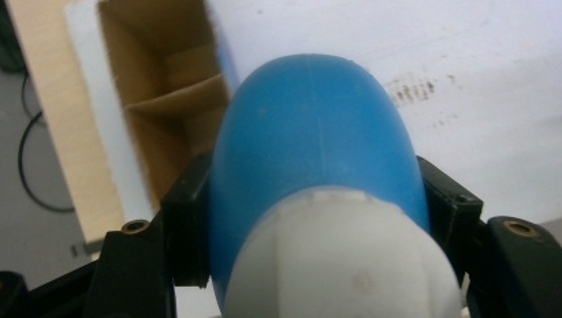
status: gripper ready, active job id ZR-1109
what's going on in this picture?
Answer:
a black gripper is holding a rounded blue container with a white top over a white surface.
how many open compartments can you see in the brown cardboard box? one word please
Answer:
two
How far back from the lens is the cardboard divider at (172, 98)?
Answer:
roughly 28 cm
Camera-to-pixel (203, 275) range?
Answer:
roughly 8 cm
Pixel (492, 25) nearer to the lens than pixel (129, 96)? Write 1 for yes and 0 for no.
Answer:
0
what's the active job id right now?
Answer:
the active job id is ZR-1109.
